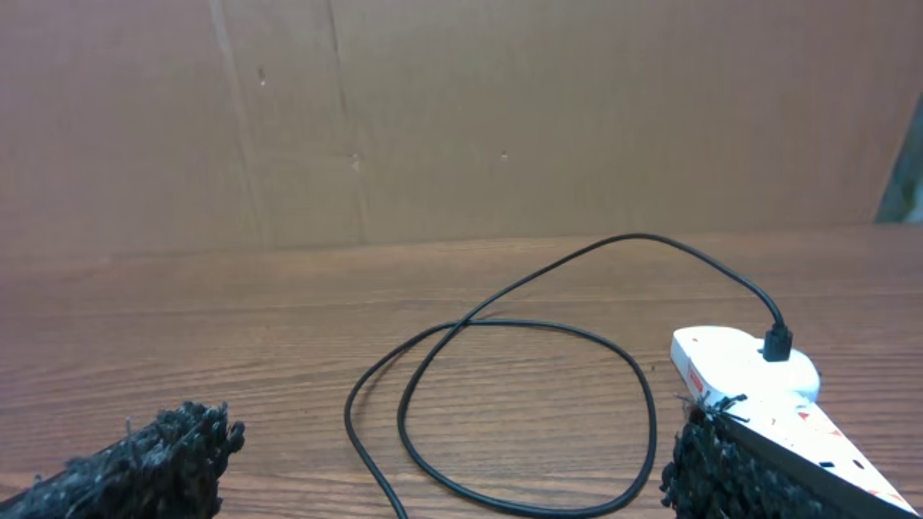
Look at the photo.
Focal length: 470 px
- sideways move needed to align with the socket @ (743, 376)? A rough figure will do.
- right 7 in
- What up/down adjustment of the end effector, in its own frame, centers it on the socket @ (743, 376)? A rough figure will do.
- down 5 in
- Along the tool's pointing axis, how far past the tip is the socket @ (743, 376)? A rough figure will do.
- 6 in
